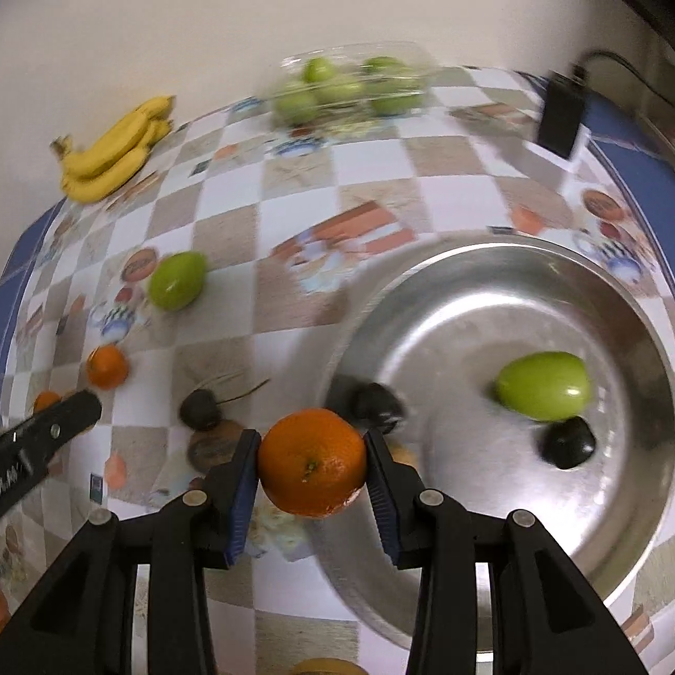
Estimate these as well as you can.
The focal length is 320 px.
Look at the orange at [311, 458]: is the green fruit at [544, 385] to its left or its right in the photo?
right

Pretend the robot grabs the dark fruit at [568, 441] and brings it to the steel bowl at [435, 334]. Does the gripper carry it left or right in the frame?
left

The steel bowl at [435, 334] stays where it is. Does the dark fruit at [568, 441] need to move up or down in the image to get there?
up

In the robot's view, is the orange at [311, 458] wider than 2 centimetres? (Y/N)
Y

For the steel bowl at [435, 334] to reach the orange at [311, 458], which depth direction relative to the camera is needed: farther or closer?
closer

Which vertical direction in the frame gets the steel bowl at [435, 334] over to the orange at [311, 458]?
down

